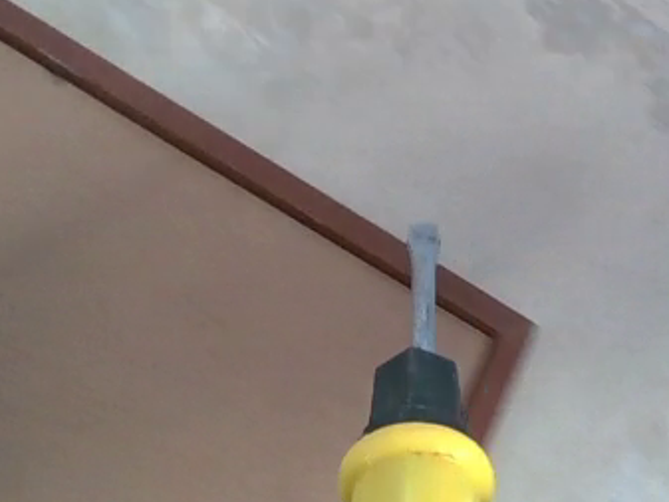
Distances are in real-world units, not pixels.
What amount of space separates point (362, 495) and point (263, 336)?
0.242 meters

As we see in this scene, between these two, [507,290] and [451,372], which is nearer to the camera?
[451,372]

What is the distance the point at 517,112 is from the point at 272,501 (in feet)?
0.862

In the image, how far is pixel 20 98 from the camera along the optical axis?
356 millimetres

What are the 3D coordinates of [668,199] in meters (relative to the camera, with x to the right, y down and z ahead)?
(0.196, -0.031, 0.442)

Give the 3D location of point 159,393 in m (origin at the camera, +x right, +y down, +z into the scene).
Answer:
(-0.068, 0.056, 0.308)

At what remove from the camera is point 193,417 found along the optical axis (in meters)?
0.306

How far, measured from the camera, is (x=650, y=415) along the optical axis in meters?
0.364

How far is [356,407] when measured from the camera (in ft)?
1.066

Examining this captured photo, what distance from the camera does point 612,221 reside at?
1.381ft

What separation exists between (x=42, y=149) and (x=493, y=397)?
224mm

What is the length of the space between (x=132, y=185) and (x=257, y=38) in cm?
11.8

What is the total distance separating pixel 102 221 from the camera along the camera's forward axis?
33.7 centimetres

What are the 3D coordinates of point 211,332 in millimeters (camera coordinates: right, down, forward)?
(-50, 34, 326)

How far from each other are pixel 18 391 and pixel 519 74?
1.056ft

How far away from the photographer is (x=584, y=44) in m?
0.491

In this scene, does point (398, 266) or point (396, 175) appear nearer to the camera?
point (398, 266)

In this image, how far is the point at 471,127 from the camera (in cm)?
42.7

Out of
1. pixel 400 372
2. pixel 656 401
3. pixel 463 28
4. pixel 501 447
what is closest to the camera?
pixel 400 372

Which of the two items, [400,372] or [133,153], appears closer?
[400,372]

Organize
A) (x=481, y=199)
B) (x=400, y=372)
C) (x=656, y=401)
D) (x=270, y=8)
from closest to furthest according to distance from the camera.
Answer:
(x=400, y=372)
(x=656, y=401)
(x=481, y=199)
(x=270, y=8)

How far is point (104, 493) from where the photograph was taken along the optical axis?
0.285m

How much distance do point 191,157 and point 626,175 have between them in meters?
0.248
